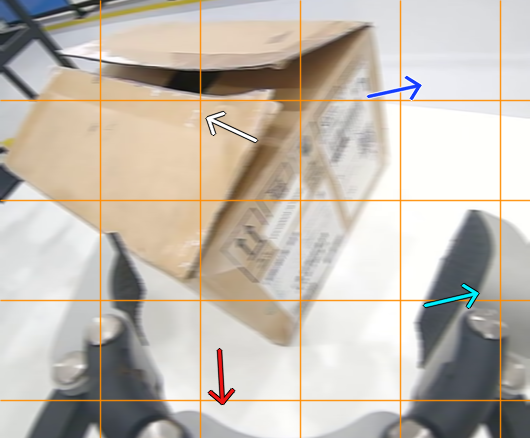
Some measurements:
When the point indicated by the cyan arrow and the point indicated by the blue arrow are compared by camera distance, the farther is the point indicated by the blue arrow.
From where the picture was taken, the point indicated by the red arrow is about 31cm away.
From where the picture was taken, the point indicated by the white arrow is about 22cm away.
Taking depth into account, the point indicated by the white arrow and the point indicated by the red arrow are 24cm apart.
